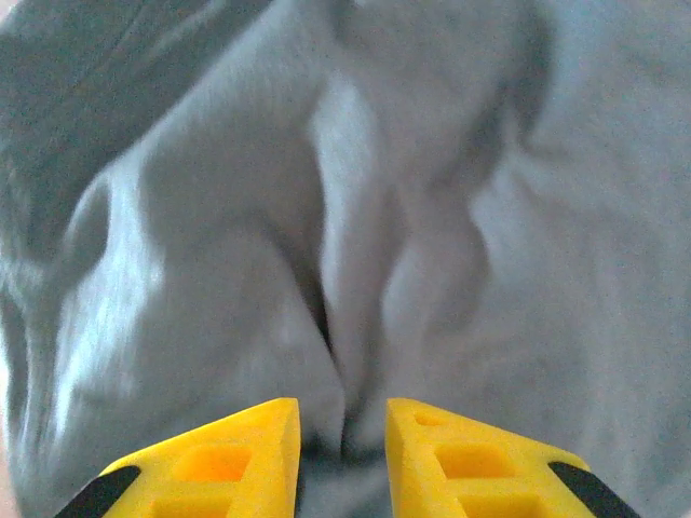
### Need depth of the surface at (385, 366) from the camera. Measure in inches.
The surface at (385, 366) sits 8.6 inches from the camera.

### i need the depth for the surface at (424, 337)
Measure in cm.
Seen from the camera, the surface at (424, 337) lies at a depth of 22.1 centimeters.

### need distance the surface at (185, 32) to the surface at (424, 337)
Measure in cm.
distance from the surface at (185, 32) to the surface at (424, 337) is roughly 17.1 centimeters

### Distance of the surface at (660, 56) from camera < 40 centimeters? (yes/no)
yes

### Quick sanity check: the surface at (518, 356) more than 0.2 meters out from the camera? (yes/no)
yes

